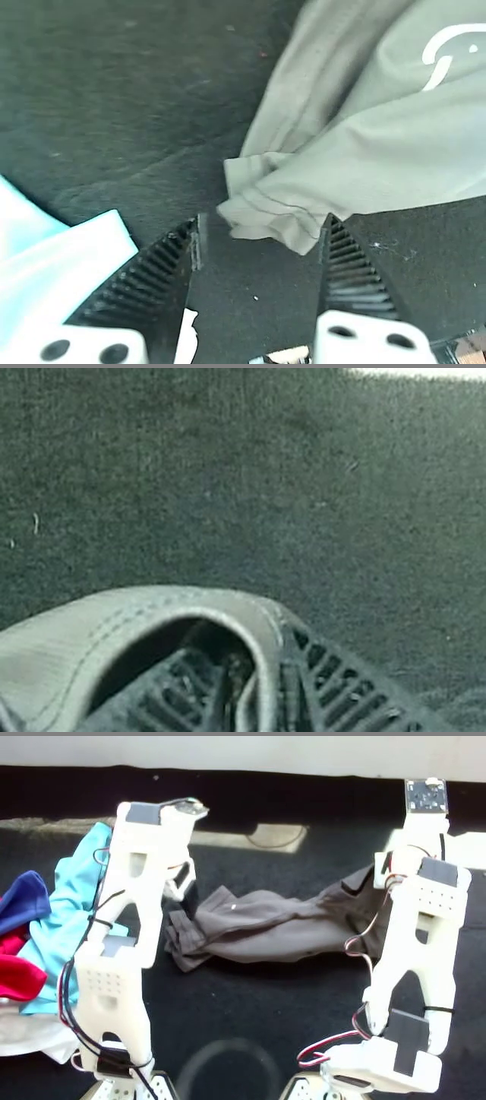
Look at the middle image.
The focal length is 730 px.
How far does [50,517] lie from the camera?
0.793ft

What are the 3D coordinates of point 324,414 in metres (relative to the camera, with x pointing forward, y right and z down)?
(0.248, 0.028, -0.047)

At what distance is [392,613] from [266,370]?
9.3cm

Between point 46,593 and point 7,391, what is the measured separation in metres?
0.067

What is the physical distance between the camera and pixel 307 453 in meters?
0.246

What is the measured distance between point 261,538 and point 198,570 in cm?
2.3

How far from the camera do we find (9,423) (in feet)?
0.804

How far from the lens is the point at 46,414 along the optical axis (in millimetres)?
246

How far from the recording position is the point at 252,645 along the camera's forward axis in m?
0.124

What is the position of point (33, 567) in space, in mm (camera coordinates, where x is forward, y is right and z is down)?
(240, -65, 5)

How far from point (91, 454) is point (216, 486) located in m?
0.041

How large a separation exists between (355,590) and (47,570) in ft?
0.324

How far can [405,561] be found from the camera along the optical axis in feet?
0.796

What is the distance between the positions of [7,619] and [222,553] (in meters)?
0.069

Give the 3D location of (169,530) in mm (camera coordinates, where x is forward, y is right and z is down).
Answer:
(242, -24, -6)

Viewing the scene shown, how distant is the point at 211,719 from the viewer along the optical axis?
0.108m

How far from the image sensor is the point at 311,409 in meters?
0.248

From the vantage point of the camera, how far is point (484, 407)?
0.819 feet
